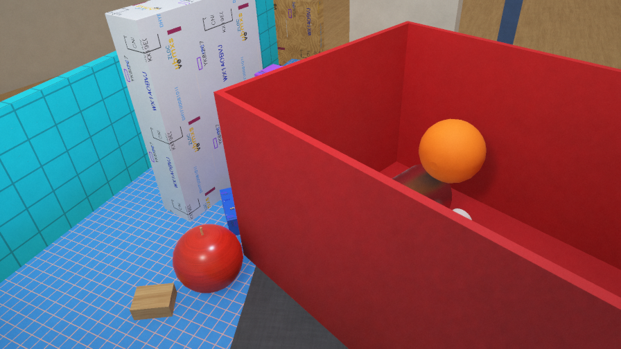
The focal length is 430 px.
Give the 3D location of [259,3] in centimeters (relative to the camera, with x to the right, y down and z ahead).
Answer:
(-11.6, -39.0, 98.9)

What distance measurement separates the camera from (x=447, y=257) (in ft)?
0.88

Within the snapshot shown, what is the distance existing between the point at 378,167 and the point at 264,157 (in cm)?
30.5

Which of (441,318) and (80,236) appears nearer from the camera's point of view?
(441,318)

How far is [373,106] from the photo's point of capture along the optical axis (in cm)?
58.7

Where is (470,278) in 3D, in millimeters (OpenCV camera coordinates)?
(97, 63, 262)

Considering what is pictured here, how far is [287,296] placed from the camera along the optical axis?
0.49m

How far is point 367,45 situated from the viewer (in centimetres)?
52.7

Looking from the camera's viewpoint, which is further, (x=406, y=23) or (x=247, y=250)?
(x=406, y=23)

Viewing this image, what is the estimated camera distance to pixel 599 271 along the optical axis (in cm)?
49.2

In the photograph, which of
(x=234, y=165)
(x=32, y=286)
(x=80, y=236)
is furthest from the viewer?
(x=80, y=236)

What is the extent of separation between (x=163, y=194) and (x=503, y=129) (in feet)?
1.49

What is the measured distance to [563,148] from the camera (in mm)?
483

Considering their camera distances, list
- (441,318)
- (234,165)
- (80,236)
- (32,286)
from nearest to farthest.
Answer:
(441,318), (234,165), (32,286), (80,236)

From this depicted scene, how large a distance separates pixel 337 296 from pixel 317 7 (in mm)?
1987

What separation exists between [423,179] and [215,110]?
11.03 inches

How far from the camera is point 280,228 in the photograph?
0.43m

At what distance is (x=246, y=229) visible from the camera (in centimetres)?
49.9

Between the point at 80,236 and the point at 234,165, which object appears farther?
the point at 80,236

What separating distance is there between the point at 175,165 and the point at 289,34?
190.5 centimetres

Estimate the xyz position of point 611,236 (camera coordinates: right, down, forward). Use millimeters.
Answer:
(337, 69, 484)

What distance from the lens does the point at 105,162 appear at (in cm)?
68.4

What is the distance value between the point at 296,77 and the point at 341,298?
0.23m
